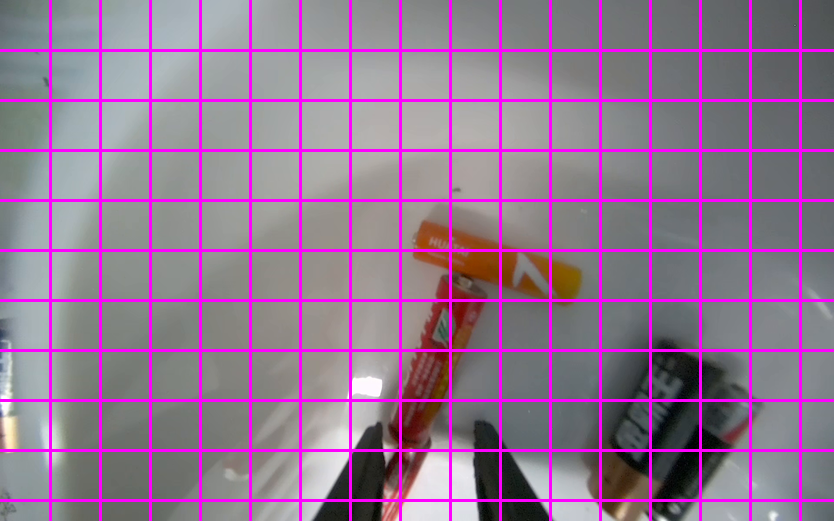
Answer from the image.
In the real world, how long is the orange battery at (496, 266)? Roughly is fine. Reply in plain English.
Measured end to end, the orange battery at (496, 266) is approximately 48 mm.
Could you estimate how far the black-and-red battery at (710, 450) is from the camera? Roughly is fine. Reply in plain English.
The black-and-red battery at (710, 450) sits 82 mm from the camera.
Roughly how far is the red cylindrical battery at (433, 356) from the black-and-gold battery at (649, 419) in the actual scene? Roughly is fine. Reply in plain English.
The direct distance between the red cylindrical battery at (433, 356) and the black-and-gold battery at (649, 419) works out to 63 mm.
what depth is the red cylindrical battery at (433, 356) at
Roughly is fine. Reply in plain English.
Measured from the camera, the red cylindrical battery at (433, 356) is 85 mm away.
